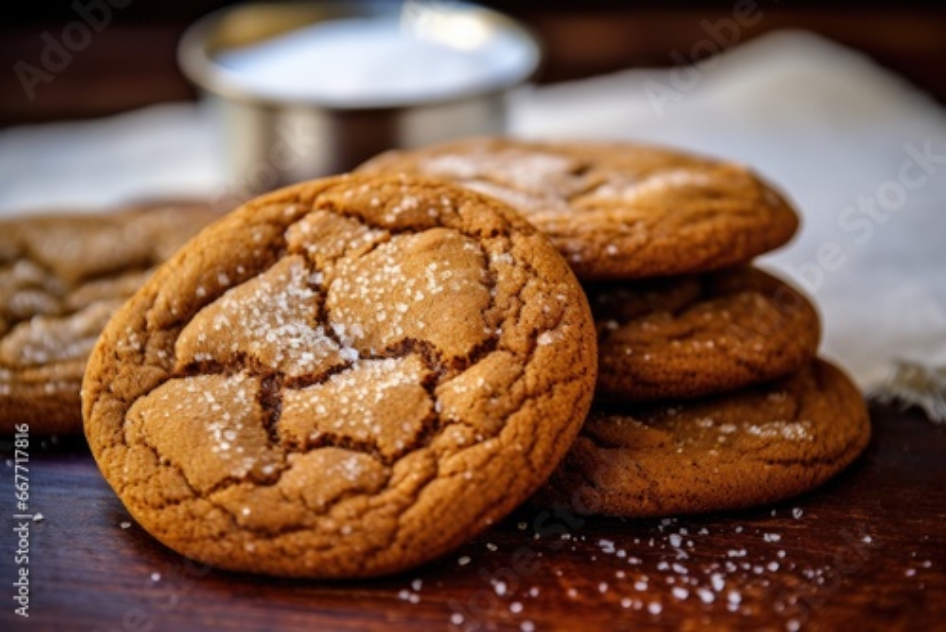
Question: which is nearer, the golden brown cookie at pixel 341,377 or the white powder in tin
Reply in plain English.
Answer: The nearer one is the golden brown cookie.

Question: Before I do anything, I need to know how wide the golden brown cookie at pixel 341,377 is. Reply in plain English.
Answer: Looks like 3.1 inches.

